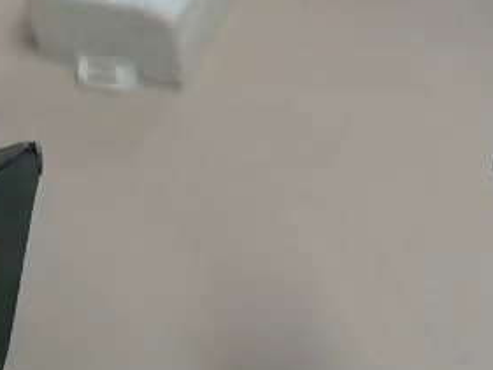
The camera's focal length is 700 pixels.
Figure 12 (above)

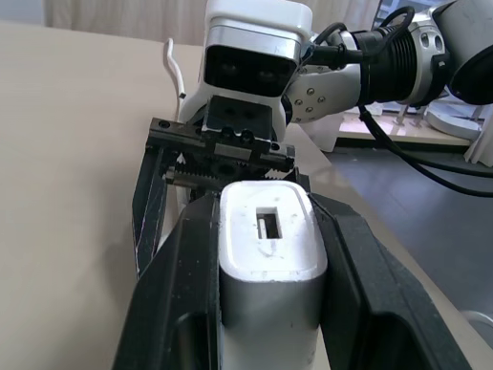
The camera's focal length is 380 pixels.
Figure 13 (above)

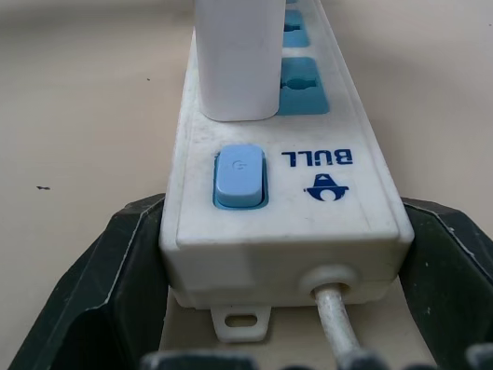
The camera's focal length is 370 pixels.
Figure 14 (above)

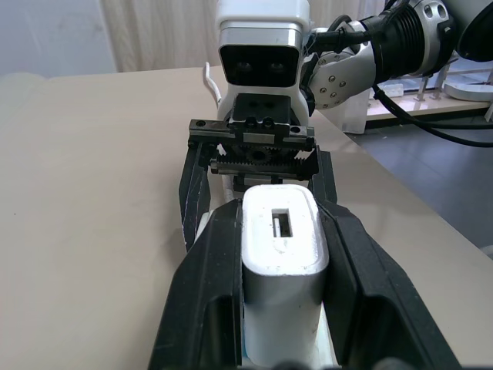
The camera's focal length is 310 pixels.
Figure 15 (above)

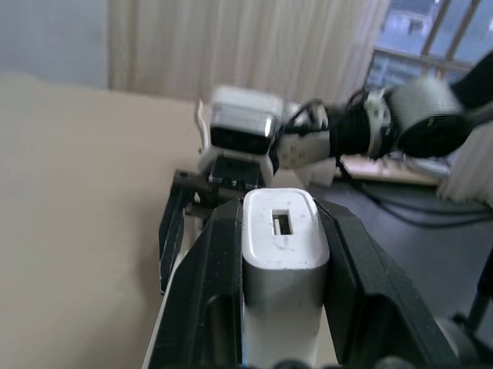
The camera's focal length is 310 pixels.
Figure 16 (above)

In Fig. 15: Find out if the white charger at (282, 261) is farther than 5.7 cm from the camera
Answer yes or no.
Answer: yes
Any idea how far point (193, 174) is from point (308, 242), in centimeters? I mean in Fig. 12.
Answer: Around 4.3 cm.
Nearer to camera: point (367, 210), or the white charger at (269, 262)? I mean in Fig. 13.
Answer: Going with the white charger at (269, 262).
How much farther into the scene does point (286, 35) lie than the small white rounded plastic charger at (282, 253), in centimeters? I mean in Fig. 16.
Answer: Approximately 123.9 cm.
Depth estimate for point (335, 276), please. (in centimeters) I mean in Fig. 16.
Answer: Approximately 7.1 cm.
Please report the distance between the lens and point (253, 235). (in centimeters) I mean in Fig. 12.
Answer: Depth: 20.4 cm.
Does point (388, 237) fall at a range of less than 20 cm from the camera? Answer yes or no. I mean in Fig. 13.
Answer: no
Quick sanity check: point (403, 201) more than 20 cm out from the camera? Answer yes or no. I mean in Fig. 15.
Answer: yes
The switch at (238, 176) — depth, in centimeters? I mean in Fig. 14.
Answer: About 8.0 cm from the camera.
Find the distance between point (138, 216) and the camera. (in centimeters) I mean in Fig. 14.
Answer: Looks like 7.6 cm.
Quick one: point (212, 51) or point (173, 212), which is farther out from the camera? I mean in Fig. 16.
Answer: That would be point (212, 51).
